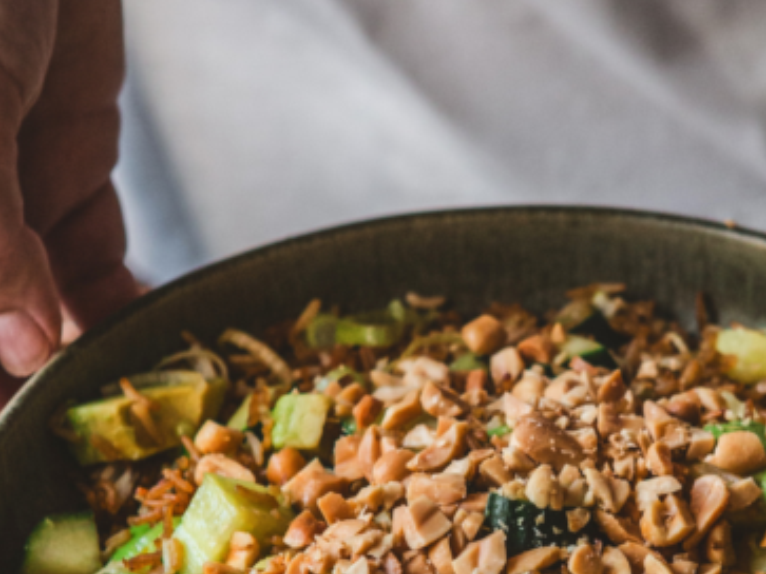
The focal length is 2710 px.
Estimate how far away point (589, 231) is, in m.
0.71
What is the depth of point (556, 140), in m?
0.91
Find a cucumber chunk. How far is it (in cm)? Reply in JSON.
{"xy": [136, 425], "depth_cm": 65.2}
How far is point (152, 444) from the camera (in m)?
0.66
